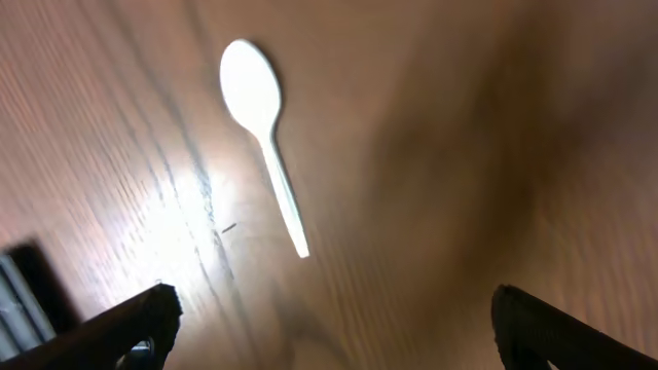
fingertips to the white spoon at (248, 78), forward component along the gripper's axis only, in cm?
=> 18.2 cm or so.
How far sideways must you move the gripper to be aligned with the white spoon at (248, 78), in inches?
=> 2.4 in to the left, approximately.
